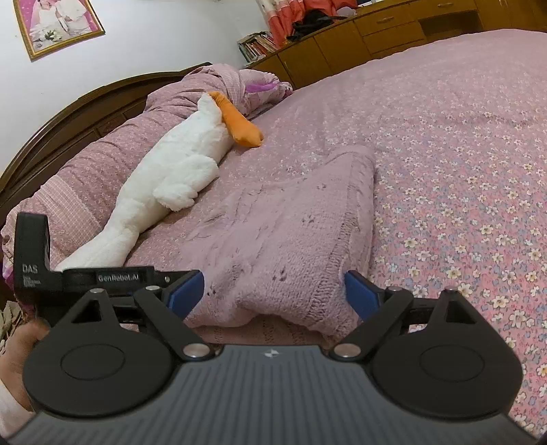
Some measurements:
Pixel (148, 68) appears at a camera distance of 57.5 inches.
The segment joining pixel (176, 53) and the floral bedspread seen at (462, 144) has a length of 84.4 inches.
Along the optical axis, pixel (322, 149) is offset behind the floral bedspread seen at (462, 144) by 8.5 inches.
Between pixel (223, 183) and pixel (452, 232), the one lying at greater depth is pixel (223, 183).
From where the picture was taken, pixel (229, 49) is about 87.5 inches away.
